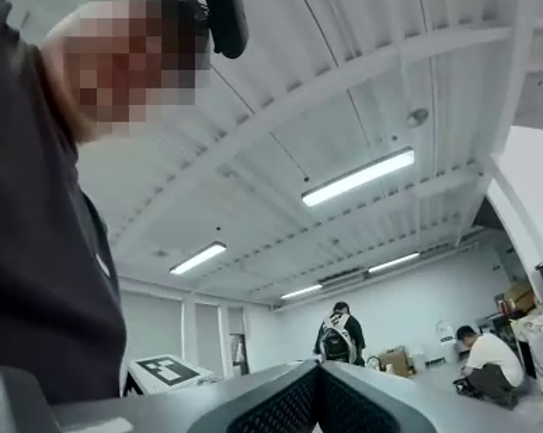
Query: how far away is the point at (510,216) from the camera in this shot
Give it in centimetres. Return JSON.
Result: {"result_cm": 186}
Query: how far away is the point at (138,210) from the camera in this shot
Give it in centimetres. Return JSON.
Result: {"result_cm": 252}
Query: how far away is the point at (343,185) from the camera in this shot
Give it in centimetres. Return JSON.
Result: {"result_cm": 201}
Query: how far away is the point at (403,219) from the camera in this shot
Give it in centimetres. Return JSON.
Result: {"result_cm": 329}
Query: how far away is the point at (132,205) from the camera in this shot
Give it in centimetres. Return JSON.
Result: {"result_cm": 242}
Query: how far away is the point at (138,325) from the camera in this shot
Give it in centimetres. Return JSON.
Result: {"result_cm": 343}
